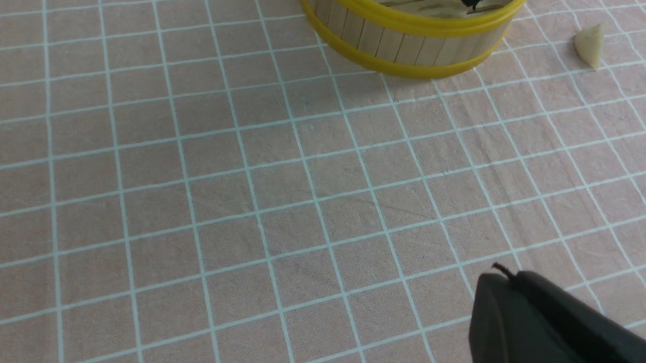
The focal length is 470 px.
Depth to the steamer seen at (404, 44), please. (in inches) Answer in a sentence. The camera is separated from the steamer seen at (404, 44) by 16.7 inches.
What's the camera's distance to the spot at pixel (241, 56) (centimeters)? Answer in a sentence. From the lens, the spot at pixel (241, 56) is about 44.4 centimeters away.
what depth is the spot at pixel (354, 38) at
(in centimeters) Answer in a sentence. The spot at pixel (354, 38) sits 43.8 centimeters from the camera.
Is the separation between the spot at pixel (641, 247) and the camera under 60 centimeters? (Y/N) Y.
